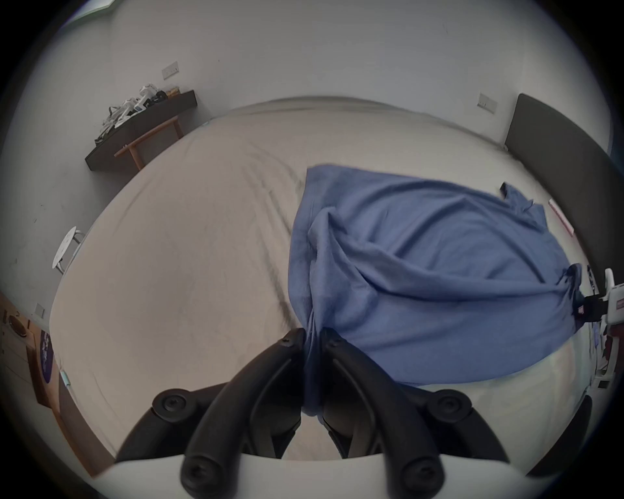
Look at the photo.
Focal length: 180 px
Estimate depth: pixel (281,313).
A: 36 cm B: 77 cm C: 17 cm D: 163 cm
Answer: C: 17 cm
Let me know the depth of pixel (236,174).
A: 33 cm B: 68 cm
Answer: A: 33 cm
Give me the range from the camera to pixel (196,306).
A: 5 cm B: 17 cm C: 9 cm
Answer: B: 17 cm
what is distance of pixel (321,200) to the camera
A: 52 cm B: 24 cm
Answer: B: 24 cm
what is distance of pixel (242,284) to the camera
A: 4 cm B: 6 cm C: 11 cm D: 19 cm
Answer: D: 19 cm
